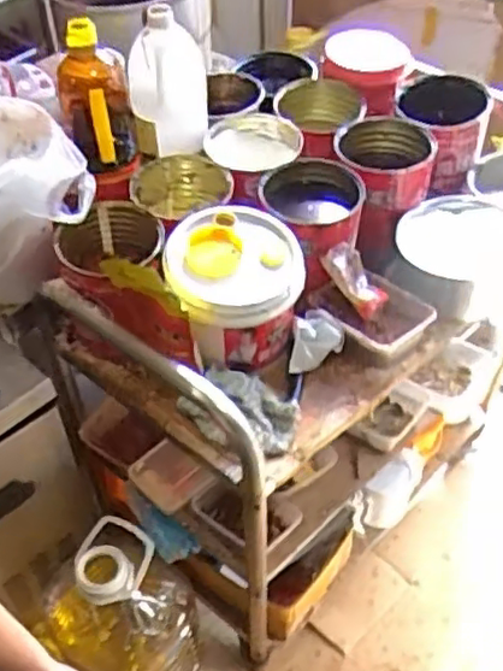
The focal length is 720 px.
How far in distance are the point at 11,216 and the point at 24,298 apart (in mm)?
148

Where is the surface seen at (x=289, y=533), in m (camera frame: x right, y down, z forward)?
(0.068, 0.356, 1.252)

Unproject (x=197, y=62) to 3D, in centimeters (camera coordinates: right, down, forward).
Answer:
(-9.0, -42.7, 123.5)

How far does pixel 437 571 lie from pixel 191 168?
3.801 feet

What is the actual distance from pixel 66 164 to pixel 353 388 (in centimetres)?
55.6

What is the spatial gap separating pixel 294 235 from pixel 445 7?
114.1 cm

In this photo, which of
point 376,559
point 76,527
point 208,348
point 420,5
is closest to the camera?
point 208,348

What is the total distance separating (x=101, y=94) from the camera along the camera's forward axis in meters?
1.133

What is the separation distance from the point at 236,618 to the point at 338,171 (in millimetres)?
908

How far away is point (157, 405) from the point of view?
1.127m

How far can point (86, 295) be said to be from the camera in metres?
1.080

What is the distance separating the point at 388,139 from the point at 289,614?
89.0 cm

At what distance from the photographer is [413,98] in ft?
4.275

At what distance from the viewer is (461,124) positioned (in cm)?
127.0

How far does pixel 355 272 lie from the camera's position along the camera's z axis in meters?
1.206

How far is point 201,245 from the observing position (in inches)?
44.07

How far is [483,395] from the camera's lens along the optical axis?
1.841 metres

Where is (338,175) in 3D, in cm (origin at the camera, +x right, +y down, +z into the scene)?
(13.8, -25.0, 123.5)

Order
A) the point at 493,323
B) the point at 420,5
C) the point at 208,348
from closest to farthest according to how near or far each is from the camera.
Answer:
1. the point at 208,348
2. the point at 493,323
3. the point at 420,5

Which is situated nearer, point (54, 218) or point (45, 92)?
point (54, 218)

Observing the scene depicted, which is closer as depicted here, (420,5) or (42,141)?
(42,141)

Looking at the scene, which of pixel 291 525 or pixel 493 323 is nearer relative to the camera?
pixel 291 525

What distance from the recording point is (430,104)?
128.4cm
